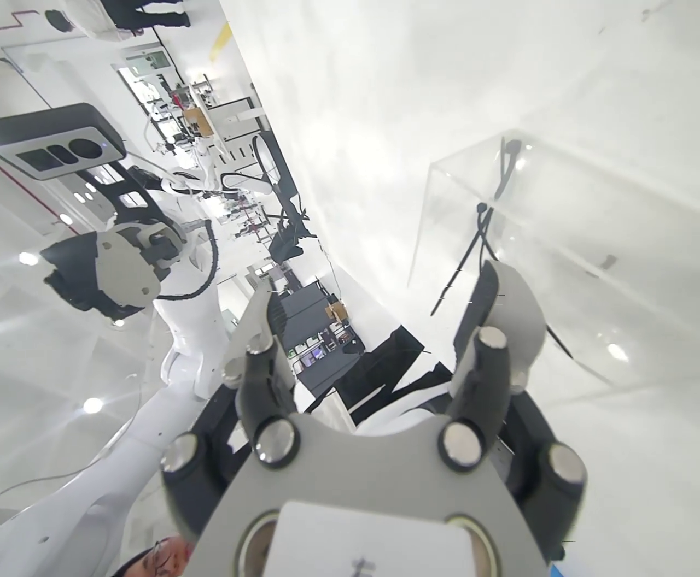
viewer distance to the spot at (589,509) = 17.9 centimeters.
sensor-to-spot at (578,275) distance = 10.5 centimeters.
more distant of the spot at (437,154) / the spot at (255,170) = The spot at (255,170).
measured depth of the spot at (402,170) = 17.6 centimeters.
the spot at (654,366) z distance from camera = 9.8 centimeters.
